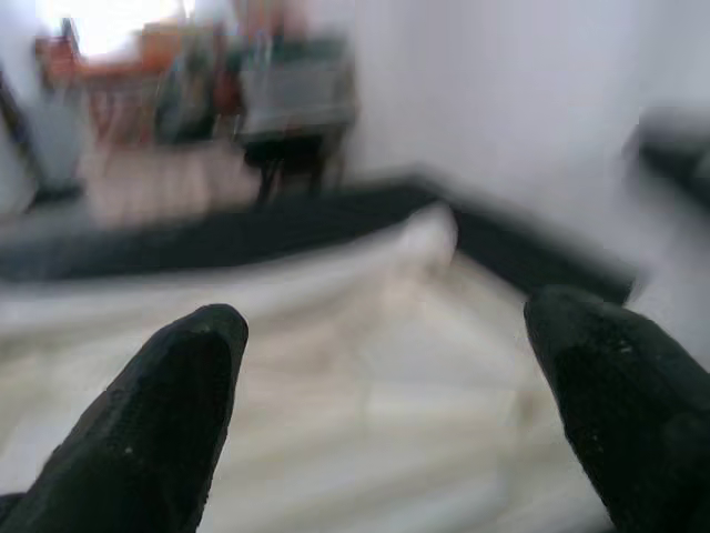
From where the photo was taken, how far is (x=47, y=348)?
38.8 cm

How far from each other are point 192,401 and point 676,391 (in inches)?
2.88

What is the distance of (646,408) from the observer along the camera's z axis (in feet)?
0.214

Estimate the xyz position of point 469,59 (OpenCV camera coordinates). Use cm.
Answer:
(20.7, -38.5, 82.9)

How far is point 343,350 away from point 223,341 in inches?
11.44

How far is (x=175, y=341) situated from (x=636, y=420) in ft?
0.242

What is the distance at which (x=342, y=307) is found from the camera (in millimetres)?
431

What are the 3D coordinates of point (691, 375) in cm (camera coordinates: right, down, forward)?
(4.8, 1.6, 6.5)

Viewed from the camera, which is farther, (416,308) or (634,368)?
(416,308)

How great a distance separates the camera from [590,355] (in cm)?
7.6

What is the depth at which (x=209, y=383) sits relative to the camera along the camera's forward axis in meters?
0.080

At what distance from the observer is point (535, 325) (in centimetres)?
9.7

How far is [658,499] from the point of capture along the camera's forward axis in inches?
2.51

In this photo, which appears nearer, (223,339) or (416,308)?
(223,339)

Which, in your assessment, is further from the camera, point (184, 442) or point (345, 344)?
point (345, 344)

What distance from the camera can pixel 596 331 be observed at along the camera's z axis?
7.7 cm

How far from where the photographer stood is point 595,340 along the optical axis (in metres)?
0.076

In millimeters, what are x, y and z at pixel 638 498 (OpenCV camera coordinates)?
(42, 34, 67)

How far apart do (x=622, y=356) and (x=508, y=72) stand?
0.806m

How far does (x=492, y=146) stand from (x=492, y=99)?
0.081 metres
